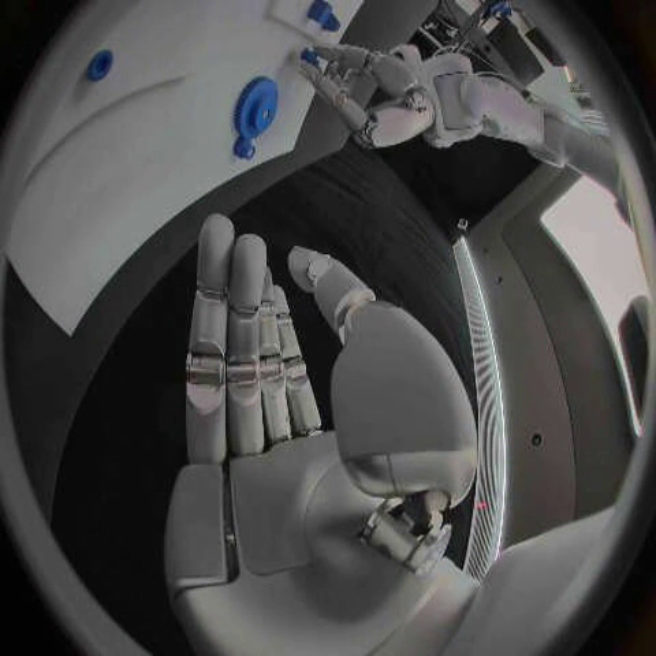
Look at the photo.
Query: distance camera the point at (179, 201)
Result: 14.2 cm.
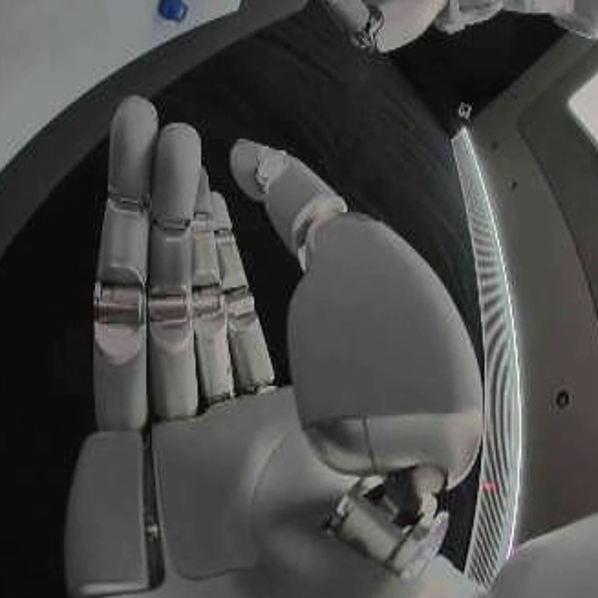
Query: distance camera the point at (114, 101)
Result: 16.4 cm.
